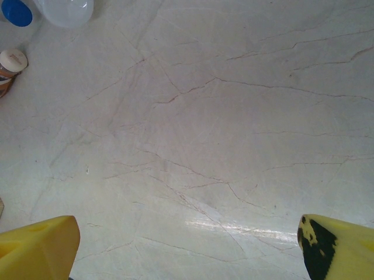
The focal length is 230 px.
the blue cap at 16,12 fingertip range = 35.7 centimeters
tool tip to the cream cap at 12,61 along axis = 28.7 centimeters
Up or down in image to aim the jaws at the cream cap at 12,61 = up
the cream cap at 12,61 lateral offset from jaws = left: 26.0 centimeters
